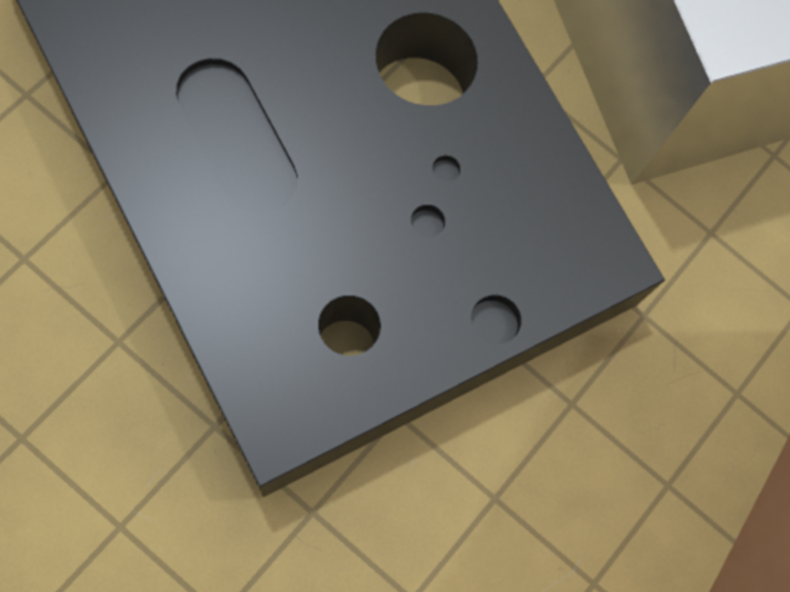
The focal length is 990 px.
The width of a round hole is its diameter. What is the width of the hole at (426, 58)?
3.4 cm
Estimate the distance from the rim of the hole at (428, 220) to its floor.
0.5 cm
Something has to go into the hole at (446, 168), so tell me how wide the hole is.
0.9 cm
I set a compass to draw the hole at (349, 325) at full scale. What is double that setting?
1.9 cm
